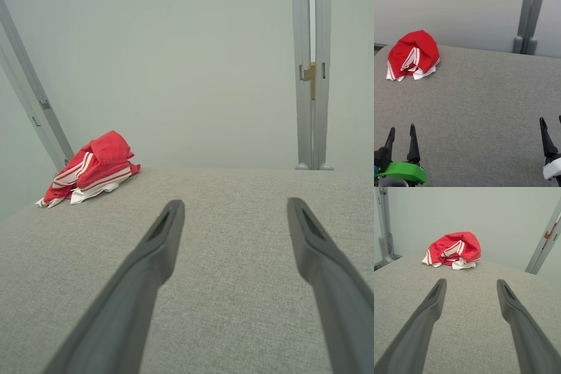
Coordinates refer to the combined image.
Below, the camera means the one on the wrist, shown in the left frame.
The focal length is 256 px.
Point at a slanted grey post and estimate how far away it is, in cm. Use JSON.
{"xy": [26, 78], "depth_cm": 90.4}
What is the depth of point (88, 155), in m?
0.50
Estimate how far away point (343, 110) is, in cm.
62.8
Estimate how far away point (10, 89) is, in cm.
85.8
